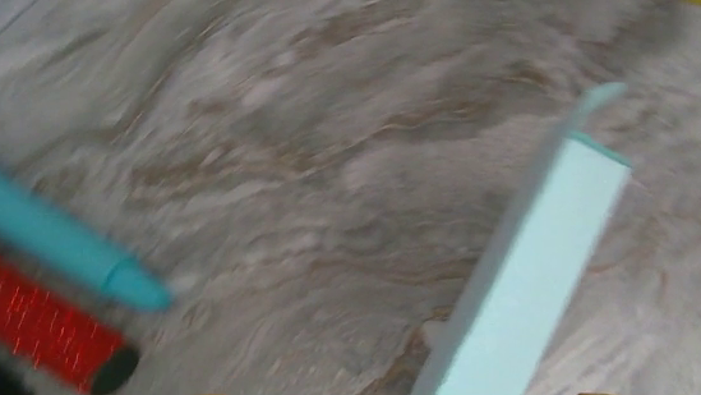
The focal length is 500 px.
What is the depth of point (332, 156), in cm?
36.0
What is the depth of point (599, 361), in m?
0.311
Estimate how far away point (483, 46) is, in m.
0.377
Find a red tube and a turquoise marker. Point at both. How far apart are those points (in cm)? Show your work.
Red tube: pixel (27, 318), depth: about 30.4 cm
Turquoise marker: pixel (13, 215), depth: about 32.7 cm
Gap across the image: about 6.9 cm
Depth gap = 32.7 - 30.4 = 2.3 cm
Straight-line distance = sqrt(gap across the image^2 + depth gap^2) = sqrt(6.9^2 + 2.3^2) = 7.3 cm
